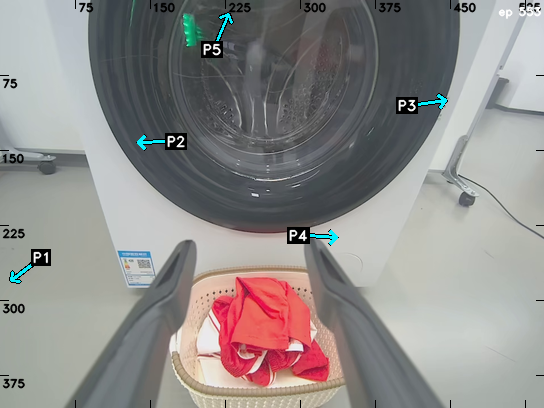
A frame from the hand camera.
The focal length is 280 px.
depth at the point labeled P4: 0.535 m
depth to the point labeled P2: 0.361 m
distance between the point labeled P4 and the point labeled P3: 0.276 m
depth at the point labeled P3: 0.407 m
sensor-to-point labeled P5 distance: 0.342 m
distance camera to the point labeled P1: 0.536 m
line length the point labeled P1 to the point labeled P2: 0.486 m
